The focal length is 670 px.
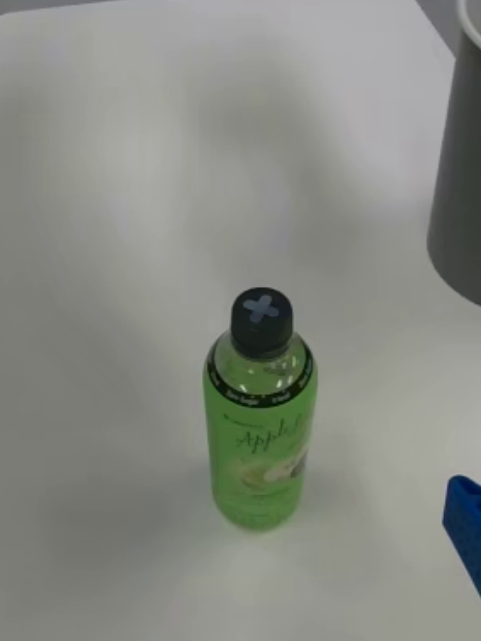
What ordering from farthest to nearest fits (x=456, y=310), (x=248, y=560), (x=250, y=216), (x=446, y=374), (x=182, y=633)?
(x=250, y=216)
(x=456, y=310)
(x=446, y=374)
(x=248, y=560)
(x=182, y=633)

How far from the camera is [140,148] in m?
0.734

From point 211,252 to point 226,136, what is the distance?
0.180m

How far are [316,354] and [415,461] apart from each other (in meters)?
0.117

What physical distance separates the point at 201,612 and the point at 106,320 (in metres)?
0.257

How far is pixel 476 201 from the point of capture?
1.717ft

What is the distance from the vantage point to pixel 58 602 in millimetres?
432

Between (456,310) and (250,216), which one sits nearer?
(456,310)

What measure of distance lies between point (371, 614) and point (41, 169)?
1.753 feet

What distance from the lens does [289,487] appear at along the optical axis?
1.405 ft

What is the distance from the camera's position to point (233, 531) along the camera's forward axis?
0.469 metres

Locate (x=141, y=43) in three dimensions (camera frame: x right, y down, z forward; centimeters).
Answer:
(-13.1, -36.9, 87.5)

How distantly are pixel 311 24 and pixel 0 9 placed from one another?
1167 millimetres

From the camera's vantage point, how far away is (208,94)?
2.631 ft

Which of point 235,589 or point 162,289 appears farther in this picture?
point 162,289

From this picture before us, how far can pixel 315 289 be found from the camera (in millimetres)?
609

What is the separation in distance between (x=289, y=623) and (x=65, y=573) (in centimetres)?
15.1

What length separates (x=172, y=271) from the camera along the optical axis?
2.040 feet

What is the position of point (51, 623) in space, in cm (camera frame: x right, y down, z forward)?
(-12.1, 19.4, 42.4)

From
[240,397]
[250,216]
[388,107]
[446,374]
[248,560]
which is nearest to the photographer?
[240,397]

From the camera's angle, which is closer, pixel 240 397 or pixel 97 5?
pixel 240 397

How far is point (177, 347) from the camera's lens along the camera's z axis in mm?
566

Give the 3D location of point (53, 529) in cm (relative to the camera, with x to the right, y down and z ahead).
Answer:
(-13.1, 14.6, 46.1)
